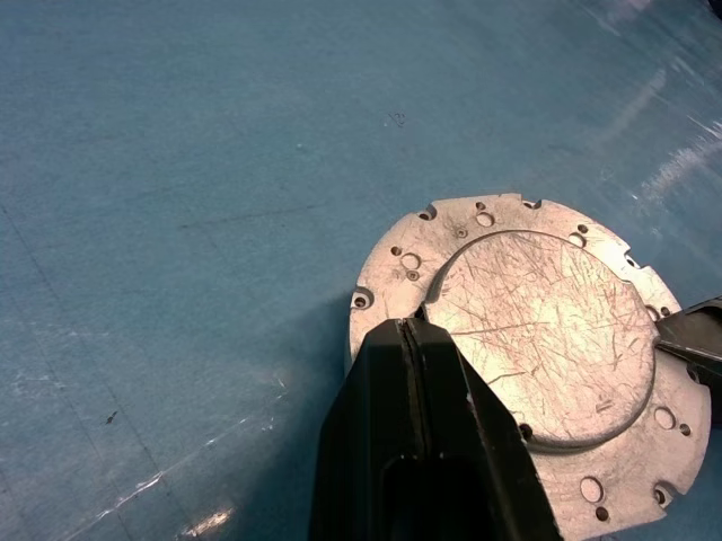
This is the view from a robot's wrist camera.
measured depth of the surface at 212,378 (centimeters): 12.0
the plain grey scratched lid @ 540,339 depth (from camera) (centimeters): 10.8
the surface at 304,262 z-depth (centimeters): 15.3
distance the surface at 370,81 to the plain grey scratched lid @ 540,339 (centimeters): 17.7
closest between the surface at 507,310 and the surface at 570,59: surface at 507,310
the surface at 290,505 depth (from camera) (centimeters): 11.1
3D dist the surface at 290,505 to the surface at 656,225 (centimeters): 25.9
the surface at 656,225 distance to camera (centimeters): 26.1
